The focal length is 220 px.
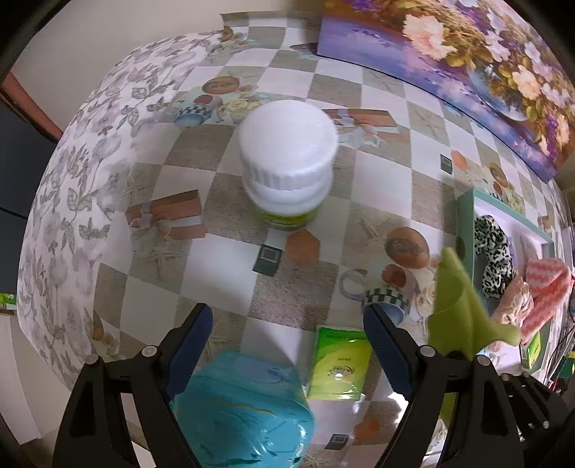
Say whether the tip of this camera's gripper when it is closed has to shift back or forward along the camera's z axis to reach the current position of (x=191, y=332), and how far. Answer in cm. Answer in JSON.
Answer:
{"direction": "back", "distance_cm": 4.4}

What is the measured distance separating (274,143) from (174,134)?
193 millimetres

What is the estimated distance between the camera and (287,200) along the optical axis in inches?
4.77

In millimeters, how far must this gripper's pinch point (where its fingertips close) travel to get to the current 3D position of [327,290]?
65

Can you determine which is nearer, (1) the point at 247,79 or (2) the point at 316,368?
(2) the point at 316,368

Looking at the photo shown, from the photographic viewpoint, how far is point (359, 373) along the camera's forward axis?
0.15m

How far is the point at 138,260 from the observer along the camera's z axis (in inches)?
7.35

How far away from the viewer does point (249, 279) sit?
0.19m

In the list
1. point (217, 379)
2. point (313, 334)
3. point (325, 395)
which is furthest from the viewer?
point (313, 334)

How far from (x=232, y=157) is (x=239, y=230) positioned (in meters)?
0.08

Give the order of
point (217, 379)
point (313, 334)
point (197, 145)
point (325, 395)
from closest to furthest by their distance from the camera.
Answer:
1. point (217, 379)
2. point (325, 395)
3. point (313, 334)
4. point (197, 145)

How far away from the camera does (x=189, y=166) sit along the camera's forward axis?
0.670 feet

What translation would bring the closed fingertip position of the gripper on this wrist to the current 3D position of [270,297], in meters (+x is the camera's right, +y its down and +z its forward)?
(-0.014, 0.008, 0.053)

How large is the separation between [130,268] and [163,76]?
1.003 ft

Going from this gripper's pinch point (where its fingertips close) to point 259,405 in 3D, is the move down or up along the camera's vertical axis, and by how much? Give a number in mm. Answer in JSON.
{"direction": "down", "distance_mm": 46}

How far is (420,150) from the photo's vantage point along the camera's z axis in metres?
0.21

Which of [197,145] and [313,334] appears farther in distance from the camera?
[197,145]

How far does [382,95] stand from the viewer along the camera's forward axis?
0.737 ft

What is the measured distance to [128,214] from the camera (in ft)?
0.64

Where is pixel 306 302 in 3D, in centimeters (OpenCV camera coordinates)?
(1.7, 4.7, 18.3)

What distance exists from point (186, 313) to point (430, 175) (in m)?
0.29

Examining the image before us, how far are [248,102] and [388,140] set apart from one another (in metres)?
0.17

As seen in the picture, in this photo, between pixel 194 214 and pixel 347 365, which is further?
pixel 194 214

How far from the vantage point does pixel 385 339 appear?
8.7 cm

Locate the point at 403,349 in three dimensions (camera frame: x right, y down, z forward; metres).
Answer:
(0.047, 0.041, 0.073)

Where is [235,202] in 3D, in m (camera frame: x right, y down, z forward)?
(-0.047, -0.042, 0.197)

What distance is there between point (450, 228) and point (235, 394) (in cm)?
25.0
